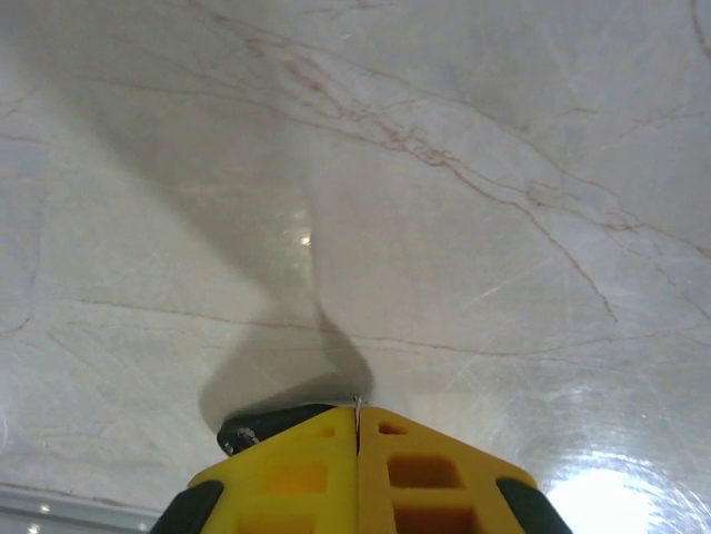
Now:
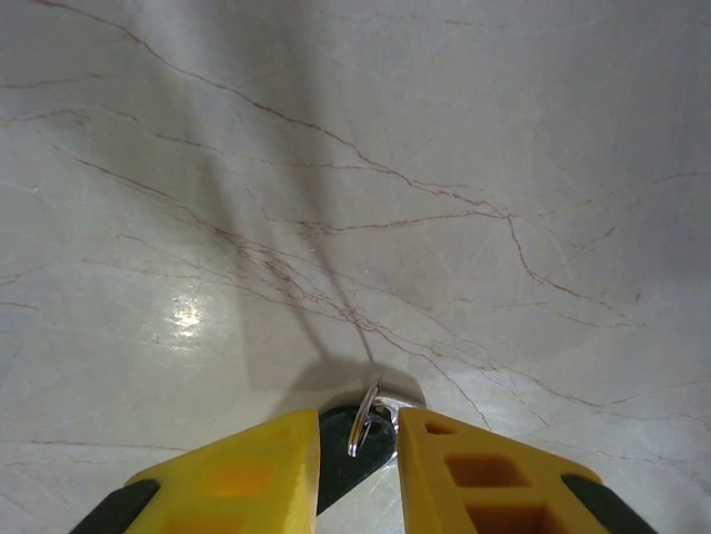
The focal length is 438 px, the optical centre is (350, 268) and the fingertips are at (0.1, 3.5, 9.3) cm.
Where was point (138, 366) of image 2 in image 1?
[161, 215]
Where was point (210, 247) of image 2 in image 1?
[211, 43]
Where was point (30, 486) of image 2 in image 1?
[93, 347]
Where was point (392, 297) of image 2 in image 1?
[467, 110]
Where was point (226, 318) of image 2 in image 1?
[245, 150]
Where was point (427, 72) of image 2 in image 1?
out of view
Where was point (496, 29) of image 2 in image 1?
out of view
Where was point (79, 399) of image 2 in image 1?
[112, 255]
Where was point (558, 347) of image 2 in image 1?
out of view
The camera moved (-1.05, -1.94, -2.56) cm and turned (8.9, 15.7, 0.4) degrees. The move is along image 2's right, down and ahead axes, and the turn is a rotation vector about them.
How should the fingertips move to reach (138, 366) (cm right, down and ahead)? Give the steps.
Same point in image 1: (161, 215)
Lens distortion: small
With the camera's turn undone = (161, 215) rotated by (-8.9, -15.7, -0.4) degrees = (-3, 282)
Parallax in x = -3 − 138 = -141 px
Pixels from centre = -3 − 350 = -353 px
Depth = (focal length × move right − pixels from centre × move ahead) ÷ parallax = (438 × (-1.05) − (-353) × (-2.56)) ÷ (-141) = (-459.9 − 903.68) ÷ (-141) = -1363.58 ÷ (-141) = 9.7 cm
Right of the camera = (x − centre x) × depth ÷ focal length = (138 − 350) × 9.7 ÷ 438 = -4.7 cm
Down from the camera = (y − centre y) × depth ÷ focal length = (366 − 268) × 9.7 ÷ 438 = 2.2 cm
Offset = (right, down, depth) − fingertips = (-4.7, 2.2, 9.7) − (0.1, 3.5, 9.3) = (-4.8, -1.3, 0.4) cm
If I closed now, would that point be between the fingertips? maybe
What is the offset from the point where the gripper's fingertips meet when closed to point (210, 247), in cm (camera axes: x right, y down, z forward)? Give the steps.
Same point in image 1: (211, 43)
Lens distortion: small
With the camera's turn undone = (211, 43) rotated by (-8.9, -15.7, -0.4) degrees = (77, 102)
Parallax in y = 102 − 247 = -145 px
Pixels from centre = 102 − 268 = -166 px
Depth = (focal length × move down − pixels from centre × move ahead) ÷ parallax = (438 × (-1.94) − (-166) × (-2.56)) ÷ (-145) = (-849.72 − 424.96) ÷ (-145) = -1274.68 ÷ (-145) = 8.8 cm
Right of the camera = (x − centre x) × depth ÷ focal length = (210 − 350) × 8.8 ÷ 438 = -2.8 cm
Down from the camera = (y − centre y) × depth ÷ focal length = (247 − 268) × 8.8 ÷ 438 = -0.4 cm
Offset = (right, down, depth) − fingertips = (-2.8, -0.4, 8.8) − (0.1, 3.5, 9.3) = (-2.9, -3.9, -0.5) cm
If I closed now, would that point be between the fingertips? no
